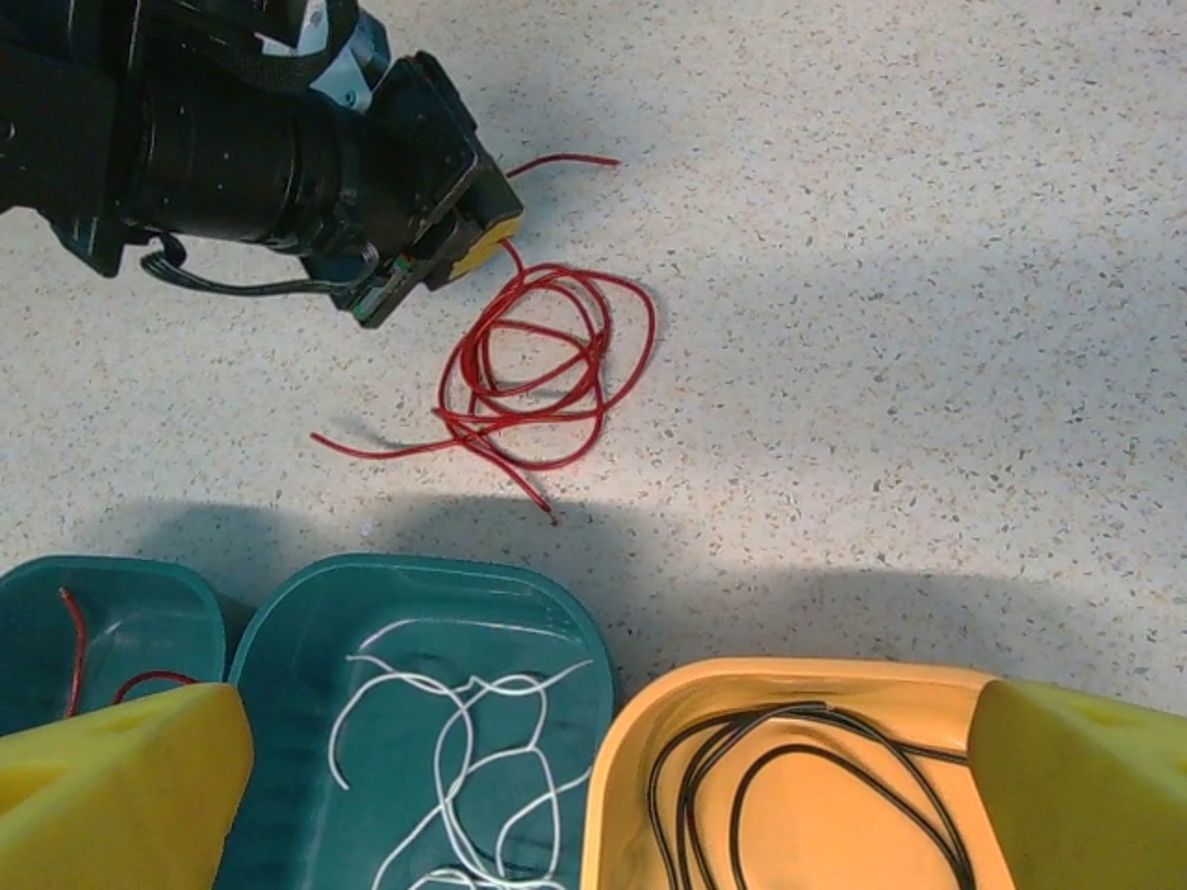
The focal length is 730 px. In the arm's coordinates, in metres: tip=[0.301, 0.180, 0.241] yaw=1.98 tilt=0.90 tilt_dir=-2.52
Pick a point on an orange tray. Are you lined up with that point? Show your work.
Orange tray: pixel (640, 742)
Going straight down, the gripper lands at: (752, 754)
Gap right in the image ≈ -0.036 m
Gap up in the image ≈ 0.004 m
Image right, in the arm's axes = (cos(yaw), sin(yaw)) = (cos(1.98), sin(1.98)) = (-0.398, 0.917)
Image up, in the arm's axes = (-sin(yaw), cos(yaw)) = (-0.917, -0.398)
Move = gap right · image right + gap up · image up = -0.036 · (-0.398, 0.917) + 0.004 · (-0.917, -0.398) = (0.011, -0.035) m
Target = tip + move = (0.301, 0.180) + (0.011, -0.035) = (0.312, 0.145) m
Distance to move = √(0.011² + (-0.035)²) = 0.037 m
Lined up (within 0.02 m)? 0.037 ≥ 0.02, so no
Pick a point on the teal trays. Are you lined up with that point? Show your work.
Teal trays: pixel (297, 631)
Going straight down, the gripper lands at: (752, 754)
Gap right in the image ≈ -0.191 m
Gap up in the image ≈ 0.052 m
Image right, in the arm's axes = (cos(yaw), sin(yaw)) = (cos(1.98), sin(1.98)) = (-0.398, 0.917)
Image up, in the arm's axes = (-sin(yaw), cos(yaw)) = (-0.917, -0.398)
Move = gap right · image right + gap up · image up = -0.191 · (-0.398, 0.917) + 0.052 · (-0.917, -0.398) = (0.028, -0.196) m
Target = tip + move = (0.301, 0.180) + (0.028, -0.196) = (0.329, -0.016) m
Distance to move = √(0.028² + (-0.196)²) = 0.198 m
Lined up (within 0.02 m)? 0.198 ≥ 0.02, so no
